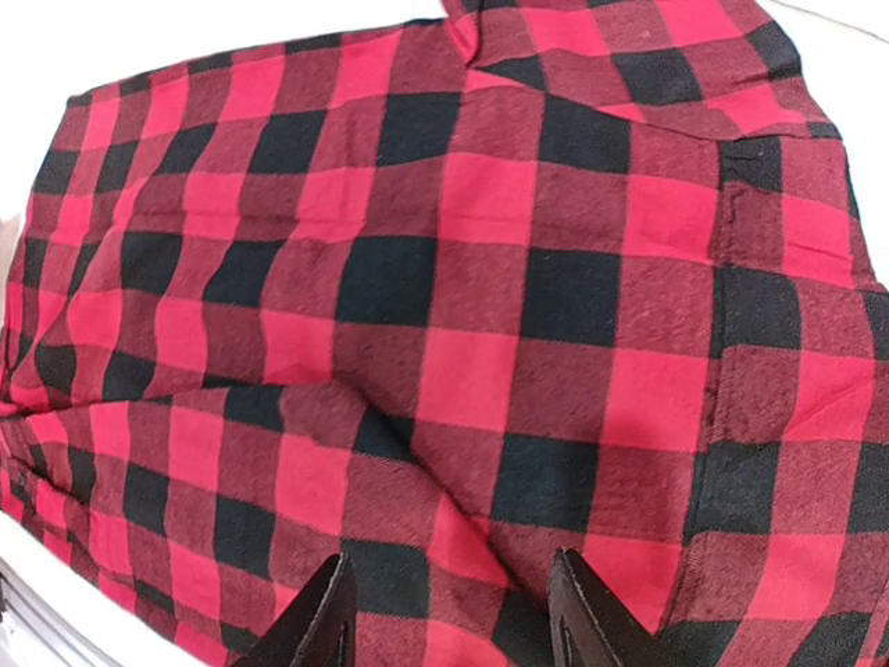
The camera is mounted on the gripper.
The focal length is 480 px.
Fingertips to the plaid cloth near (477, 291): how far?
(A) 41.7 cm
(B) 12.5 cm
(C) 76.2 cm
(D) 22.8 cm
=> B
